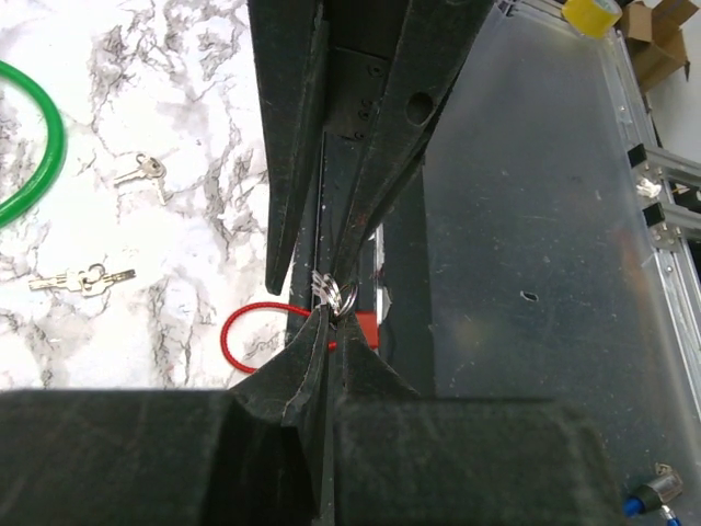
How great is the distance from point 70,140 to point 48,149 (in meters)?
0.023

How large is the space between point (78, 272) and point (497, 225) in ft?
1.459

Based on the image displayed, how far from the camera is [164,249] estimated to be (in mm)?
373

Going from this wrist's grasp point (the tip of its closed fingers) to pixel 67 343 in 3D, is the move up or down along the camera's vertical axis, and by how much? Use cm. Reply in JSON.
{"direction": "down", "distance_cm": 3.8}

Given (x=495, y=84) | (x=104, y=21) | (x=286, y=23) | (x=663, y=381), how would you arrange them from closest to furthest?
(x=286, y=23) < (x=104, y=21) < (x=663, y=381) < (x=495, y=84)

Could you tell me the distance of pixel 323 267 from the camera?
42.4cm

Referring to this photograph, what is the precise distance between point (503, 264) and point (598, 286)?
0.501 feet

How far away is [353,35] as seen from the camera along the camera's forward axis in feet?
0.449

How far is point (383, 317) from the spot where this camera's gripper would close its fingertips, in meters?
0.278

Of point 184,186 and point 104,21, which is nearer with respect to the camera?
point 184,186

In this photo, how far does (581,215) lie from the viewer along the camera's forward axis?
596 millimetres

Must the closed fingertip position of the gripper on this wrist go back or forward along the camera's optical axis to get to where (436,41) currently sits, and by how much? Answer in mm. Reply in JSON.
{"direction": "back", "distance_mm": 35}

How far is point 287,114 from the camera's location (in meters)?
0.133

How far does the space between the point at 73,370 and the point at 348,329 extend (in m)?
0.288

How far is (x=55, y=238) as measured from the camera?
1.127ft

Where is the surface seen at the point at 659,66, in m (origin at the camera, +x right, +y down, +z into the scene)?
(1.529, -1.007, 2.117)

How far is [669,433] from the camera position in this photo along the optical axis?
505 millimetres

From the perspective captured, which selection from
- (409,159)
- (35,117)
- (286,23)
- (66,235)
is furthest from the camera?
(35,117)

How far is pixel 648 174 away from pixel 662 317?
0.237 m

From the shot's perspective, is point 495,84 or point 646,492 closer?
point 646,492

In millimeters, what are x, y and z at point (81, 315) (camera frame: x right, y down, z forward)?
(-212, 36, 331)

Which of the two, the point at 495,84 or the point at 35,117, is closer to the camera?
the point at 35,117

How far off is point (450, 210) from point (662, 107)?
8.310 feet

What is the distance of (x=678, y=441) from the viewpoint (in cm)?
50.6

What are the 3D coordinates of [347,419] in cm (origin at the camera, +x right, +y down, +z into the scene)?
(0.0, 1.1, 3.2)

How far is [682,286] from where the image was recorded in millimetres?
619

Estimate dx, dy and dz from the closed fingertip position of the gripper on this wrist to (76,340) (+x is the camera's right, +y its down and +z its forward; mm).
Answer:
(-205, 36, 174)
